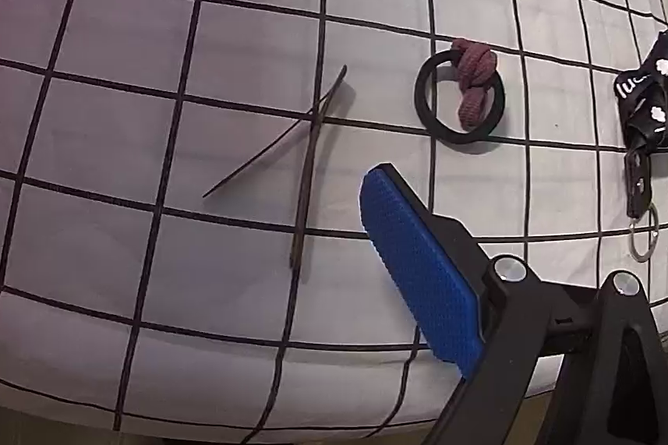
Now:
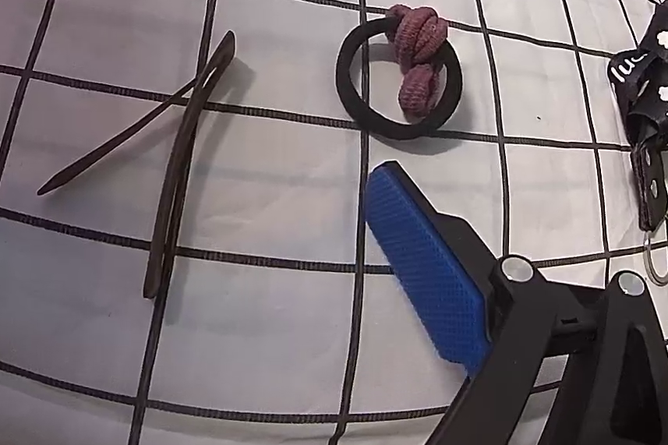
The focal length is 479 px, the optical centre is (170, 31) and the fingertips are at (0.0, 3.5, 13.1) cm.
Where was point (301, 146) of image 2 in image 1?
[389, 149]
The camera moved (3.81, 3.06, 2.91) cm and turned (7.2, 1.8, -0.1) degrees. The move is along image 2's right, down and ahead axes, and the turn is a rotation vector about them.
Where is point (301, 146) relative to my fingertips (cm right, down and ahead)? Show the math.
Match in image 1: (389, 149)
Lens distortion: too large to triangulate
Depth ≈ 11.8 cm
Right of the camera ≈ 3.4 cm
Down from the camera ≈ 3.0 cm
From the fingertips = (right, down, depth) - fingertips = (3.4, 3.0, 11.8) - (0.0, 3.5, 13.1) = (3.4, -0.5, -1.3) cm
Between the fingers? maybe
